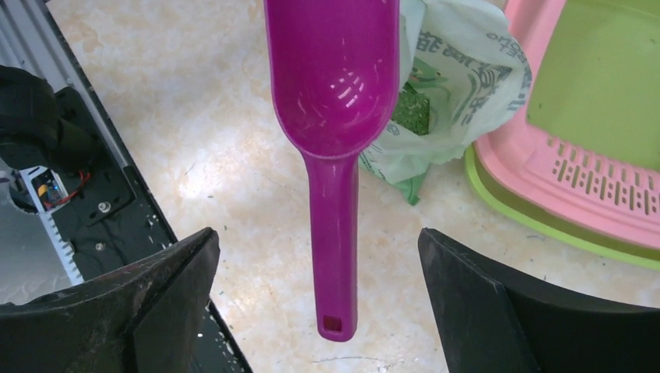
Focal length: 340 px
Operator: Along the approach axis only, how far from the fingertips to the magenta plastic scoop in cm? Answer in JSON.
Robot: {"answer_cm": 4.1}
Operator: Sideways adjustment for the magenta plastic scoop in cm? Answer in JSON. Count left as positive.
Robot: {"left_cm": -1.5}
